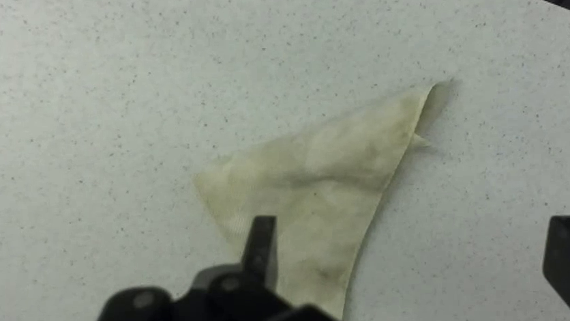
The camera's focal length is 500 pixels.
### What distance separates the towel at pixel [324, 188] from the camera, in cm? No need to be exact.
About 40 centimeters.

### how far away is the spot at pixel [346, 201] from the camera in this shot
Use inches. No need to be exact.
About 16 inches.

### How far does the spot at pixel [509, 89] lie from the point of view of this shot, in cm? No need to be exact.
About 38 centimeters.

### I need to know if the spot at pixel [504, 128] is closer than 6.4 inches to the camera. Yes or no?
No.

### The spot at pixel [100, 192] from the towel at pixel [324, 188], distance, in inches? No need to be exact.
About 8 inches.

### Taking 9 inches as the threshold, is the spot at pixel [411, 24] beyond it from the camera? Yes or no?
Yes.

